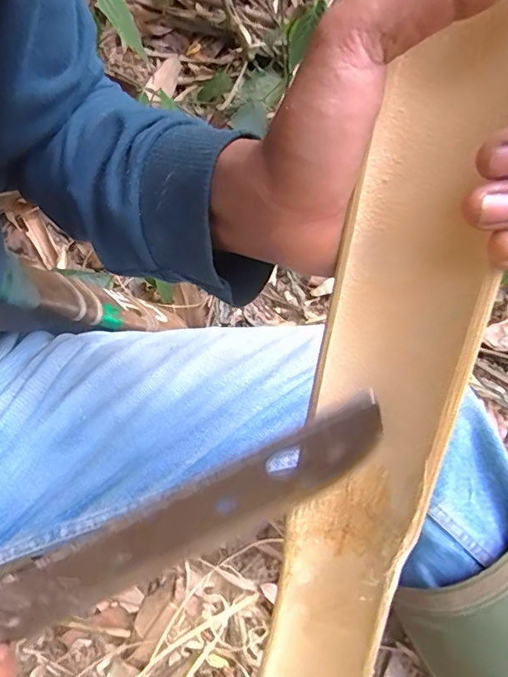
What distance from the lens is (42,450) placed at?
34.5 cm

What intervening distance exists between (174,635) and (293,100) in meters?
0.411

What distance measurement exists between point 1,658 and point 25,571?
0.070m

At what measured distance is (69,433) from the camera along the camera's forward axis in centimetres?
35.0

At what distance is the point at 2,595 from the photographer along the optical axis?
208 mm

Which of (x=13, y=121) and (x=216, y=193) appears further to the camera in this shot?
(x=13, y=121)

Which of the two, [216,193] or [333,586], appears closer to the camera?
[216,193]

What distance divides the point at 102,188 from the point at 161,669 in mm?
376

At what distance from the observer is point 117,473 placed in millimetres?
350

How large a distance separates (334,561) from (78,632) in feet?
0.849

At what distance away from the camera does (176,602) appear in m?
0.429

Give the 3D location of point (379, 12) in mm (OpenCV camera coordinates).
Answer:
(38, -104, 155)

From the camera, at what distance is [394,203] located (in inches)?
8.06

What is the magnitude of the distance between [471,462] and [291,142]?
1.056 feet

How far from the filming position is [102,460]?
1.151 ft

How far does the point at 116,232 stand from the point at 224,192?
0.278 ft

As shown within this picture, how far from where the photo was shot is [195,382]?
0.372 metres

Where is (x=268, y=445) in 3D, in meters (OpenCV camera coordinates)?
(0.003, 0.041, 0.200)

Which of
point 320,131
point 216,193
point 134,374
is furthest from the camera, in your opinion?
point 134,374

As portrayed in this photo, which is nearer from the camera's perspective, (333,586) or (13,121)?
(13,121)

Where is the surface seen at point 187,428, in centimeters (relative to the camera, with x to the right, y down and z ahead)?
(-5.2, 6.2, 35.8)

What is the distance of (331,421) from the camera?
197 millimetres

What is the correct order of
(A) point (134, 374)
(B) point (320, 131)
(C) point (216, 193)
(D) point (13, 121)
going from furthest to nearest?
(A) point (134, 374), (D) point (13, 121), (C) point (216, 193), (B) point (320, 131)
